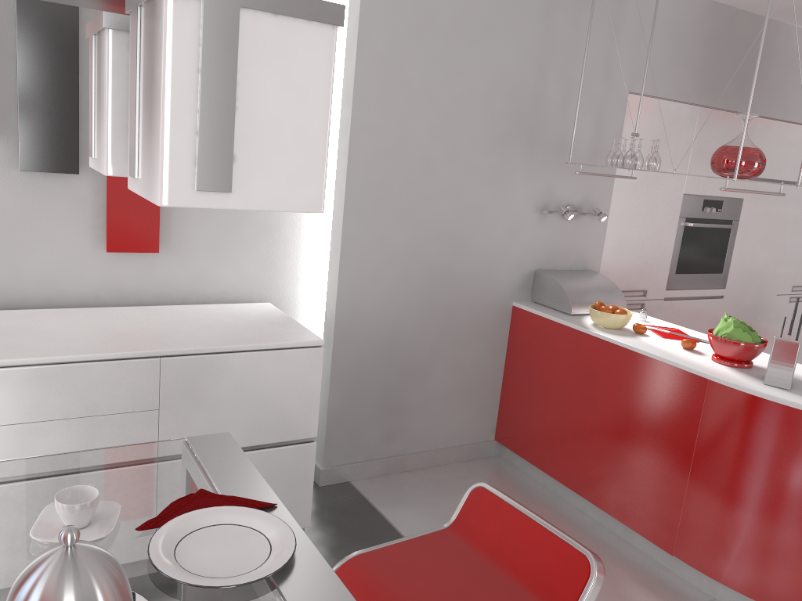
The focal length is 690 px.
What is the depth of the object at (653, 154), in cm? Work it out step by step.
Edges: (653, 140), (653, 171)
Real span ≈ 14.9 cm
Span in pixels = 171 - 140 = 31 px
Distance from the camera = focal length * real span / span in pixels = 690 * 14.9 / 31 = 331.6 cm
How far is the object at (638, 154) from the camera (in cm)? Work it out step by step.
Edges: (641, 138), (638, 170)
Real span ≈ 14.9 cm
Span in pixels = sqrt((641 - 638)^2 + (170 - 138)^2) = 32 px
Distance from the camera = focal length * real span / span in pixels = 690 * 14.9 / 32 = 321.3 cm
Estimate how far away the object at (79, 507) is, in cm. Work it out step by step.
Edges: (54, 503), (98, 503)
Real span ≈ 6.8 cm
Span in pixels = 98 - 54 = 44 px
Distance from the camera = focal length * real span / span in pixels = 690 * 6.8 / 44 = 106.6 cm
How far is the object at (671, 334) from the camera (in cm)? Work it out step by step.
Edges: (644, 325), (706, 341)
Real span ≈ 30.6 cm
Span in pixels = sqrt((706 - 644)^2 + (341 - 325)^2) = 64 px
Distance from the camera = focal length * real span / span in pixels = 690 * 30.6 / 64 = 329.9 cm
